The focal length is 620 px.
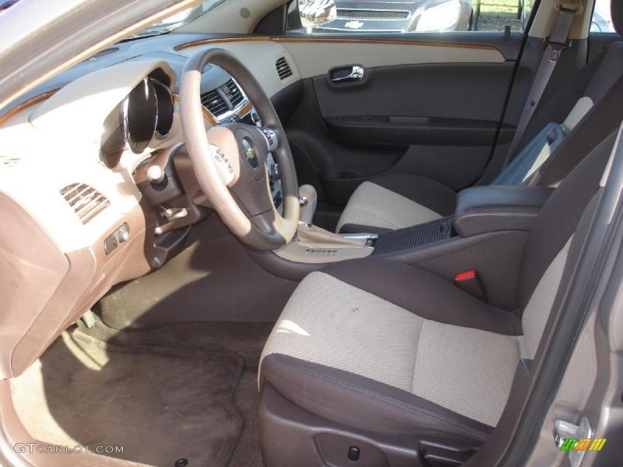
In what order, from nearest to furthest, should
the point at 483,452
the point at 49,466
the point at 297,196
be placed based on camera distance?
the point at 483,452, the point at 49,466, the point at 297,196

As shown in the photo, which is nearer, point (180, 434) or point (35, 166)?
point (35, 166)

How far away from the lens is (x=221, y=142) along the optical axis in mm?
1517

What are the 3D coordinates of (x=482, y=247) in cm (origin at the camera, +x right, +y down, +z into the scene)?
(47, 4, 171)

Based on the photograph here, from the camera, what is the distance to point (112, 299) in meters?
2.05

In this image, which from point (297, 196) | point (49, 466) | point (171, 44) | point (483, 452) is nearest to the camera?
point (483, 452)

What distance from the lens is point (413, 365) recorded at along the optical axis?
136 centimetres

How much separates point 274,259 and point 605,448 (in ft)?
3.77

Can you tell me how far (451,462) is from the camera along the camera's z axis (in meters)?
1.22

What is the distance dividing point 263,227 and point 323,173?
123 centimetres

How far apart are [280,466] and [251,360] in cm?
76

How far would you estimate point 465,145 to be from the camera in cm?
266

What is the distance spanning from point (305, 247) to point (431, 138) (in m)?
1.02

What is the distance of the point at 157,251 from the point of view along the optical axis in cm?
173

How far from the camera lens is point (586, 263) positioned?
904mm

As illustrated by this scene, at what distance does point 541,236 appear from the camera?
1.44 metres

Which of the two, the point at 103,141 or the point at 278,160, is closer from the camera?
the point at 103,141

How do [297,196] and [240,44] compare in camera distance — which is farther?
[240,44]

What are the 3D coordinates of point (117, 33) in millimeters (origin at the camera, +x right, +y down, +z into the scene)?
(-288, -296, 917)

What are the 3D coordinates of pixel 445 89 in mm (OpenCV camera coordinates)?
(573, -617, 2648)

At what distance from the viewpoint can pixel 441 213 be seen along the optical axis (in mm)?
2365

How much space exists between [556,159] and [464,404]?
0.83 meters

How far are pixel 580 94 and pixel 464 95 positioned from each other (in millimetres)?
674
